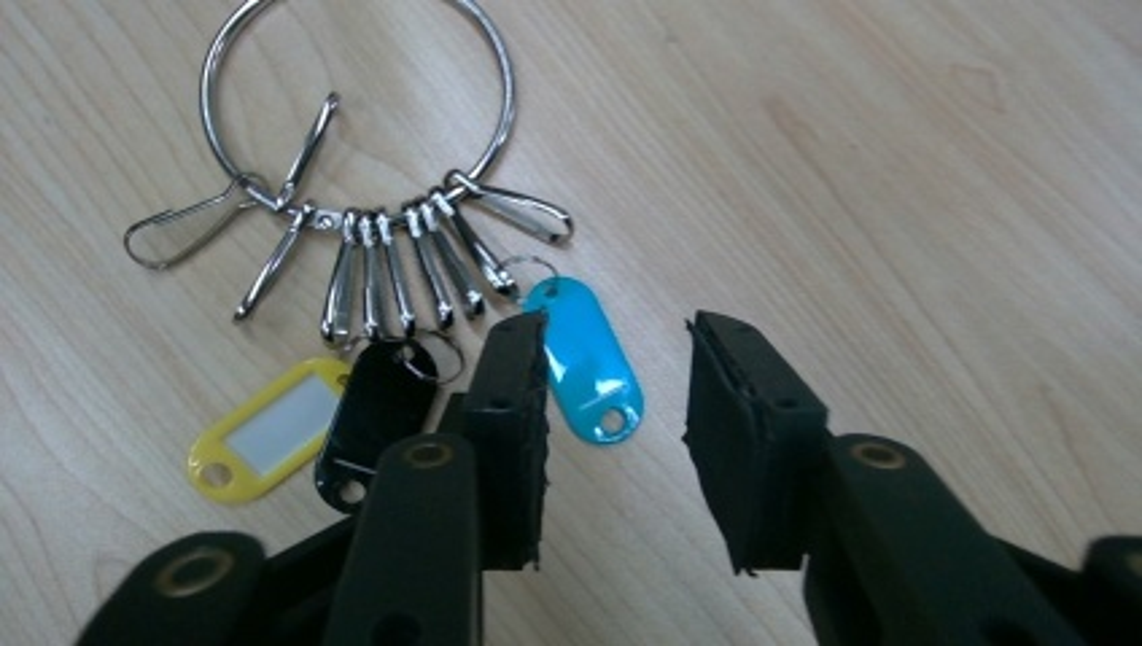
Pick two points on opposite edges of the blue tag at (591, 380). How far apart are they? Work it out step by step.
Physical size: about 4.8 cm
Opposite edges: (545, 281), (619, 439)
Apparent size = sqrt((619 - 545)^2 + (439 - 281)^2) = 174 px
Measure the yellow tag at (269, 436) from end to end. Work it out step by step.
Physical size: about 4.4 cm
Opposite edges: (197, 489), (343, 384)
Apparent size = sqrt((343 - 197)^2 + (489 - 384)^2) = 180 px
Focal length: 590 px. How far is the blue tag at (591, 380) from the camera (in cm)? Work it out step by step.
Distance from the camera = focal length * physical size / apparent size = 590 * 4.8 / 174 = 16.3 cm
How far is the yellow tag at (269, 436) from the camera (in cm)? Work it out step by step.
Distance from the camera = focal length * physical size / apparent size = 590 * 4.4 / 180 = 14.4 cm
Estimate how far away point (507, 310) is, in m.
0.16
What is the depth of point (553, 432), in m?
0.16
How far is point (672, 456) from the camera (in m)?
0.16
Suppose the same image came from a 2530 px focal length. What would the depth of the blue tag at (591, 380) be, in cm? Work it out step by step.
Distance from the camera = focal length * physical size / apparent size = 2530 * 4.8 / 174 = 69.8 cm
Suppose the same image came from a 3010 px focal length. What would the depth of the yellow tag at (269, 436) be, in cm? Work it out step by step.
Distance from the camera = focal length * physical size / apparent size = 3010 * 4.4 / 180 = 73.6 cm
